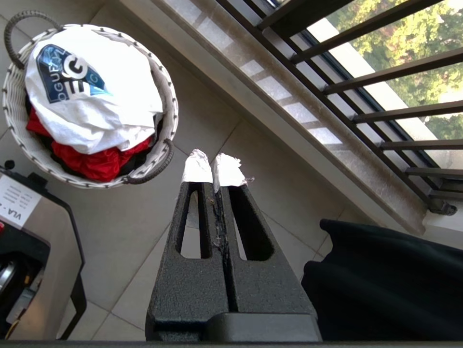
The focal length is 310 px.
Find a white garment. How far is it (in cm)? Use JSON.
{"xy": [96, 119], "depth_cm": 68.7}
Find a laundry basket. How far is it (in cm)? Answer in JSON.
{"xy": [15, 93], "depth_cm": 76.7}
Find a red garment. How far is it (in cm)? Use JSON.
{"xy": [98, 166], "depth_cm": 76.3}
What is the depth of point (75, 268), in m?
0.93
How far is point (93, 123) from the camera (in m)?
0.69
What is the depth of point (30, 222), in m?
0.85
